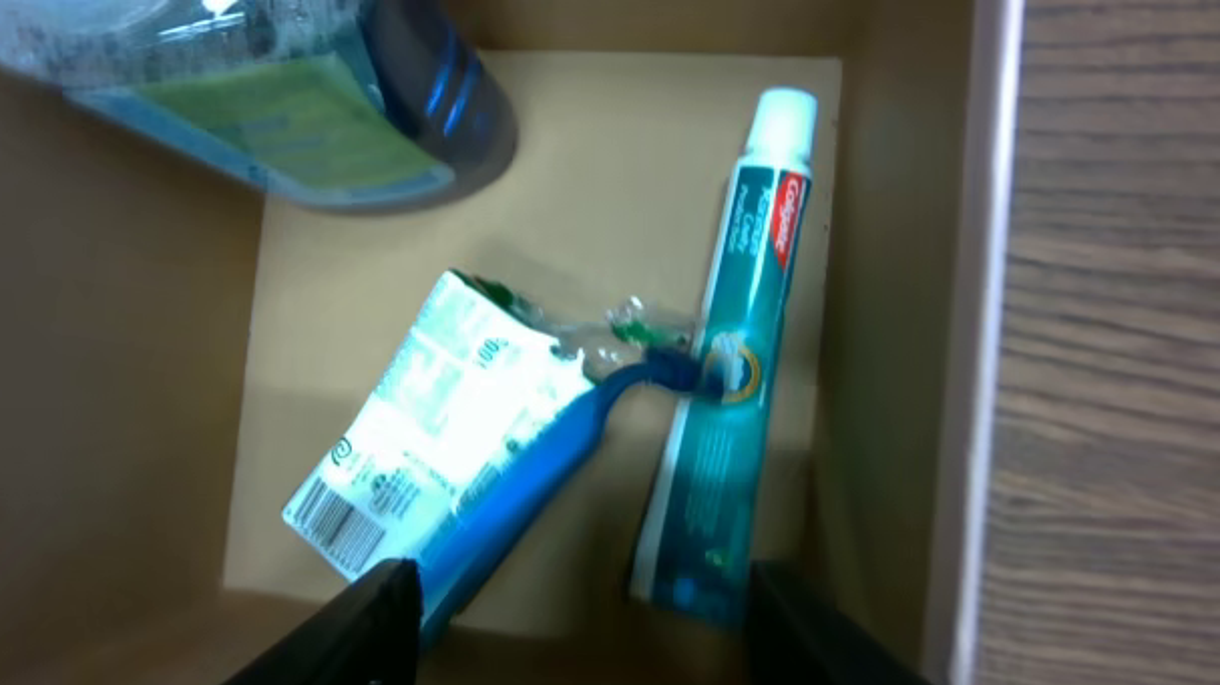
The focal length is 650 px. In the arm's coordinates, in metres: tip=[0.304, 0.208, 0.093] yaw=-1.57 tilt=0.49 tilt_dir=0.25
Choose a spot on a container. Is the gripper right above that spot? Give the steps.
Container: pixel (185, 310)
Going straight down, the gripper lands at: (616, 490)
Error right in the picture ≈ -0.121 m
Error up in the picture ≈ 0.052 m
Picture right, in the arm's axes = (cos(yaw), sin(yaw)) = (cos(-1.57), sin(-1.57)) = (0.001, -1.000)
Picture up, in the arm's axes = (-sin(yaw), cos(yaw)) = (1.000, 0.001)
Move = error right × picture right + error up × picture up = -0.121 × (0.001, -1.000) + 0.052 × (1.000, 0.001) = (0.052, 0.121) m
Target = tip + move = (0.304, 0.208) + (0.052, 0.121) = (0.356, 0.329) m
Length of the move = √(0.052² + 0.121²) = 0.132 m
Lined up (within 0.02 m)? 0.132 ≥ 0.02, so no
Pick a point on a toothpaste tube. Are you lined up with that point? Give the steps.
Toothpaste tube: pixel (694, 533)
Going straight down, the gripper lands at: (616, 490)
Error right in the picture ≈ 0.022 m
Error up in the picture ≈ -0.008 m
Picture right, in the arm's axes = (cos(yaw), sin(yaw)) = (cos(-1.57), sin(-1.57)) = (0.001, -1.000)
Picture up, in the arm's axes = (-sin(yaw), cos(yaw)) = (1.000, 0.001)
Move = error right × picture right + error up × picture up = 0.022 × (0.001, -1.000) + (-0.008) × (1.000, 0.001) = (-0.008, -0.022) m
Target = tip + move = (0.304, 0.208) + (-0.008, -0.022) = (0.296, 0.186) m
Length of the move = √((-0.008)² + (-0.022)²) = 0.023 m
Lined up (within 0.02 m)? 0.023 ≥ 0.02, so no
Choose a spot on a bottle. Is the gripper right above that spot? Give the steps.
Bottle: pixel (328, 97)
Going straight down, the gripper lands at: (616, 490)
Error right in the picture ≈ -0.053 m
Error up in the picture ≈ 0.089 m
Picture right, in the arm's axes = (cos(yaw), sin(yaw)) = (cos(-1.57), sin(-1.57)) = (0.001, -1.000)
Picture up, in the arm's axes = (-sin(yaw), cos(yaw)) = (1.000, 0.001)
Move = error right × picture right + error up × picture up = -0.053 × (0.001, -1.000) + 0.089 × (1.000, 0.001) = (0.089, 0.053) m
Target = tip + move = (0.304, 0.208) + (0.089, 0.053) = (0.393, 0.261) m
Length of the move = √(0.089² + 0.053²) = 0.104 m
Lined up (within 0.02 m)? 0.104 ≥ 0.02, so no
